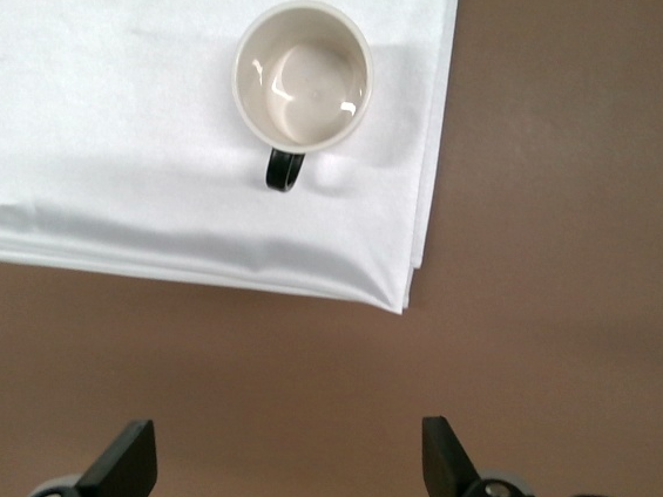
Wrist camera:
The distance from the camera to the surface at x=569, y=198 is 38.2 centimeters.
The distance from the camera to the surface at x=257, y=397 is 43.6 centimeters.
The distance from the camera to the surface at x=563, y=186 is 38.1 centimeters.
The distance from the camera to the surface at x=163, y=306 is 42.6 centimeters.
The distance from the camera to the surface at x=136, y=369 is 44.1 centimeters.
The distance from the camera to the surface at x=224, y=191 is 39.8 centimeters.
